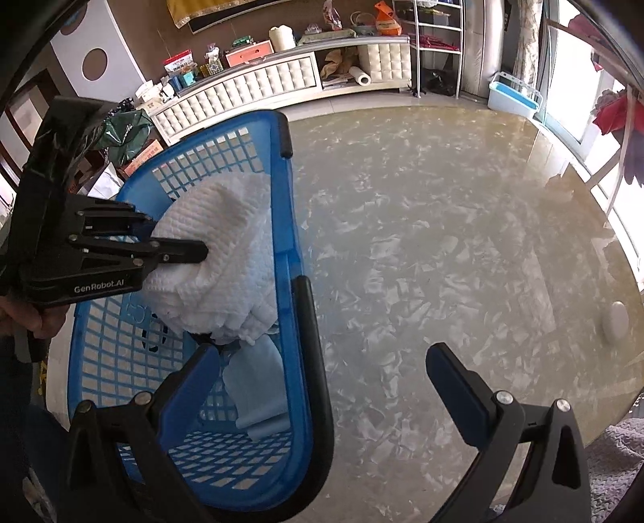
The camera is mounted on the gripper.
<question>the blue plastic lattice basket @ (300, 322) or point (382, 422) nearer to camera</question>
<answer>Closer: the blue plastic lattice basket @ (300, 322)</answer>
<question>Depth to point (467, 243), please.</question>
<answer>The camera is 0.229 m from point (467, 243).</answer>
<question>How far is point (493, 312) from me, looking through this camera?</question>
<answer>Depth: 0.191 m.</answer>
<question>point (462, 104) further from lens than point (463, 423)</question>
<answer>Yes.</answer>
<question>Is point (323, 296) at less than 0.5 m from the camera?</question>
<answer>Yes.</answer>
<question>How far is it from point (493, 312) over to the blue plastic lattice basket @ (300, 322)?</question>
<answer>~0.201 m</answer>
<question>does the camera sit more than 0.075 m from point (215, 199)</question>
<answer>Yes.</answer>
